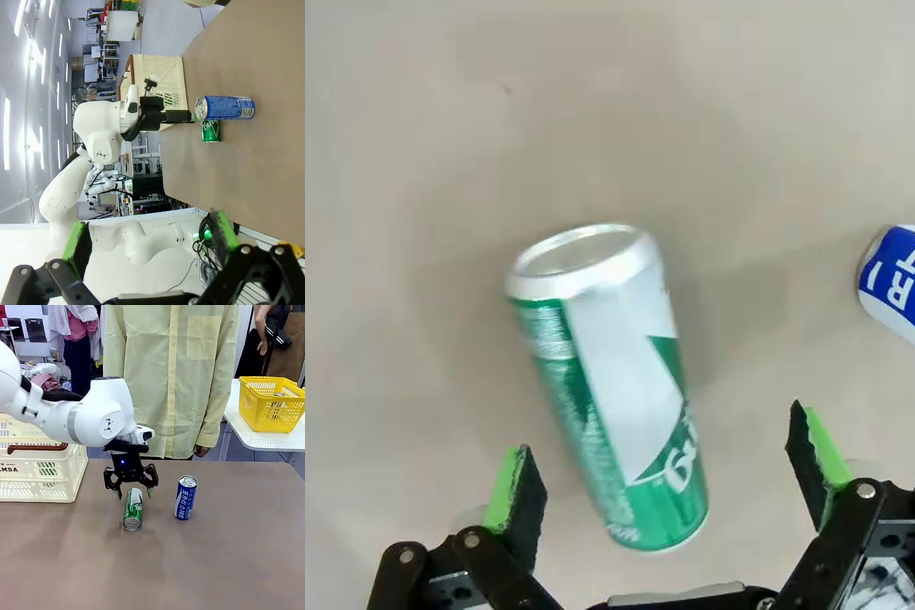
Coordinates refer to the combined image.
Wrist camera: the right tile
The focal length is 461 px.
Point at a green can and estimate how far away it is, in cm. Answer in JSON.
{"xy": [615, 383], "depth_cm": 14.1}
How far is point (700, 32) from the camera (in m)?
0.149
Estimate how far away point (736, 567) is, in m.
0.284
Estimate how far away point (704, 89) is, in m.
0.159
